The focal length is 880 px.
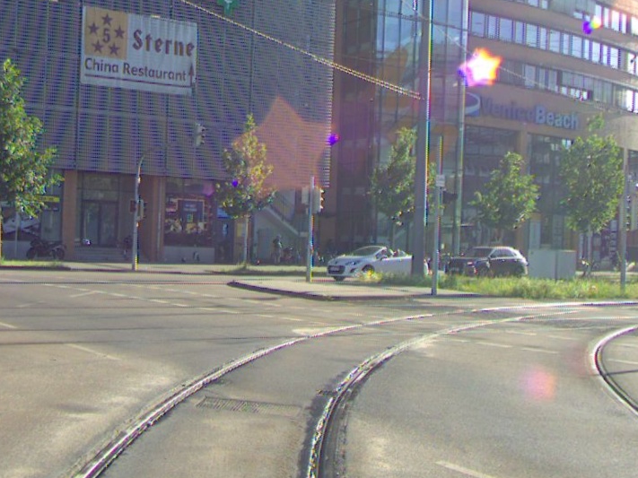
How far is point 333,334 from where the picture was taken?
13230 millimetres

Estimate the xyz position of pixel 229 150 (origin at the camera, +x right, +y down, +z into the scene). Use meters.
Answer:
(-4.34, -4.15, 42.82)

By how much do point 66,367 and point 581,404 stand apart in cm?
474

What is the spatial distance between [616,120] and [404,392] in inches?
3171

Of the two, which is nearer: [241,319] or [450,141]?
[241,319]

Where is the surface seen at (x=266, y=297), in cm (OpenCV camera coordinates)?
(-126, 132, 2123)

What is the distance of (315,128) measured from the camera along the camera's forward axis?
5477 centimetres

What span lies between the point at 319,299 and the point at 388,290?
18.3 ft

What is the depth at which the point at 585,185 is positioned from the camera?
40.0 m

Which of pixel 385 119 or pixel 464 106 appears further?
pixel 464 106

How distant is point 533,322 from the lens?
18.7m

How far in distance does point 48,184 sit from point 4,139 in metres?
11.3

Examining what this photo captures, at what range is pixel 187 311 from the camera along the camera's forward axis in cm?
1558

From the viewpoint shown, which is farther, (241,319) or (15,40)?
(15,40)

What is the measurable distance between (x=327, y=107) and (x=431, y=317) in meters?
45.2

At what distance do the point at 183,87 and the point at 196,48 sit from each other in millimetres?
2264

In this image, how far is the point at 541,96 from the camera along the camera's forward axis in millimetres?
76240

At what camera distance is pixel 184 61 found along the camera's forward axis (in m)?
48.9

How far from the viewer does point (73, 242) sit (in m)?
48.1

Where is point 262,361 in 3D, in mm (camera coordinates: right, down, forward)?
(-650, 1330, 10028)

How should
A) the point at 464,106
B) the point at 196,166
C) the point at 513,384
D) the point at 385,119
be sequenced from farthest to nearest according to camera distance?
the point at 464,106 > the point at 385,119 > the point at 196,166 > the point at 513,384

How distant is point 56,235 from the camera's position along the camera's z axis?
149 ft

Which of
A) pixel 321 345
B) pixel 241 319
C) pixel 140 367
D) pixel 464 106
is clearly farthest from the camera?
pixel 464 106
